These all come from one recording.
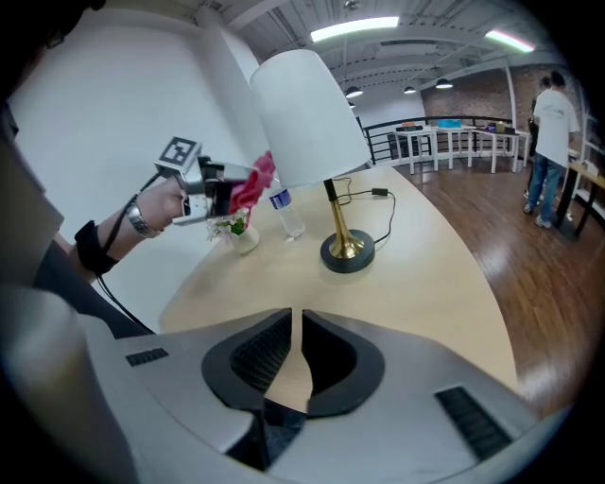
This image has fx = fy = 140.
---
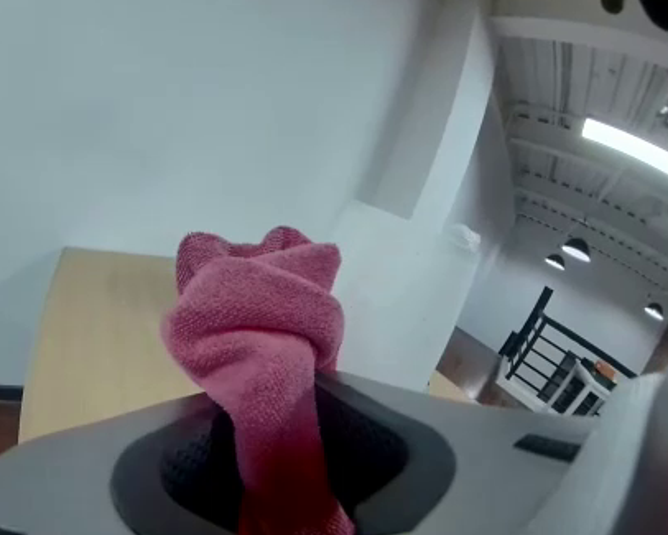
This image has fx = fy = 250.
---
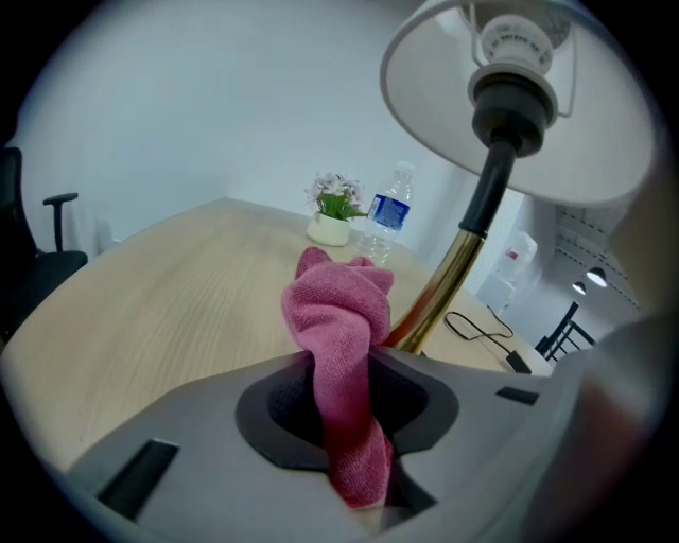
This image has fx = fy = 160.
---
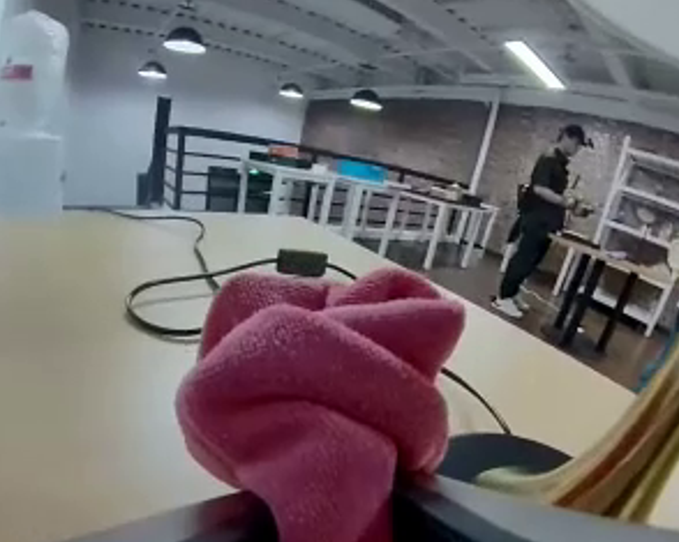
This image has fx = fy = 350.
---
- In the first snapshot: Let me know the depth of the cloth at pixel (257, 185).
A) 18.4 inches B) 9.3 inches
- B)
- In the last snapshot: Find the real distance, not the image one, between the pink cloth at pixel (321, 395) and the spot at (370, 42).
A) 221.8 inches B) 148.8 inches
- A)
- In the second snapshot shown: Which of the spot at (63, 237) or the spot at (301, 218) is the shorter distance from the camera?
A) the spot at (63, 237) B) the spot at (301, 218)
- A)
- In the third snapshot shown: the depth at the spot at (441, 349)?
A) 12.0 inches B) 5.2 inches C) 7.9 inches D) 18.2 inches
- C)
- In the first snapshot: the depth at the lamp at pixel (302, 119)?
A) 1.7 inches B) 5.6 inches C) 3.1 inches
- B)
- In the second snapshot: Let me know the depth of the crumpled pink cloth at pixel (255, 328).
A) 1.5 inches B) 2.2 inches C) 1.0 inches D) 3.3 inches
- D)
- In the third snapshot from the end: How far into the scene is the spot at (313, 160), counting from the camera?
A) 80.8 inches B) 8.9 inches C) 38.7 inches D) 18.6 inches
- C)
